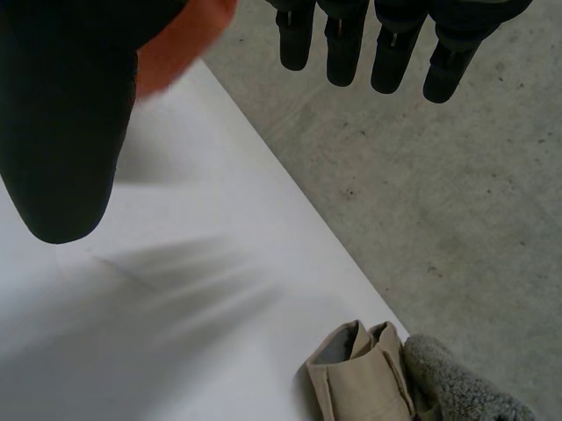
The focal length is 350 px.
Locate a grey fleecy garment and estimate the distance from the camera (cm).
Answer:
[464, 395], 21.6 cm

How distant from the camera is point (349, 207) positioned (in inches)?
26.82

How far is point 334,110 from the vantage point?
0.69 meters

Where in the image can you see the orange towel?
(179, 45)

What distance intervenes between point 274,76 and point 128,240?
58.5 centimetres

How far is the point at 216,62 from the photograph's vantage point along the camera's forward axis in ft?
2.62

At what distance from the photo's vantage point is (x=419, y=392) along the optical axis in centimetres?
27.6

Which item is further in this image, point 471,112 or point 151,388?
point 471,112

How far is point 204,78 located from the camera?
0.71m

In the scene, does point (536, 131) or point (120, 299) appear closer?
point (120, 299)

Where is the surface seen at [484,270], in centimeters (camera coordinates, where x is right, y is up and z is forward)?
(35.4, -10.8, 58.9)

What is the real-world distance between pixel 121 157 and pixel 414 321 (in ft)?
1.88

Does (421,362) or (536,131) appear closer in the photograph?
(421,362)

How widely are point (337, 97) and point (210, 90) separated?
0.827 ft

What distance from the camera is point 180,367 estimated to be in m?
0.21

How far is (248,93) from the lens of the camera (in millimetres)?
766

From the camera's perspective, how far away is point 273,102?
74.2cm

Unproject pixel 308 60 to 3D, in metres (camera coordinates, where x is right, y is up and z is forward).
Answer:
(0.063, 0.301, 0.702)

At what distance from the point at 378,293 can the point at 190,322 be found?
1.617ft
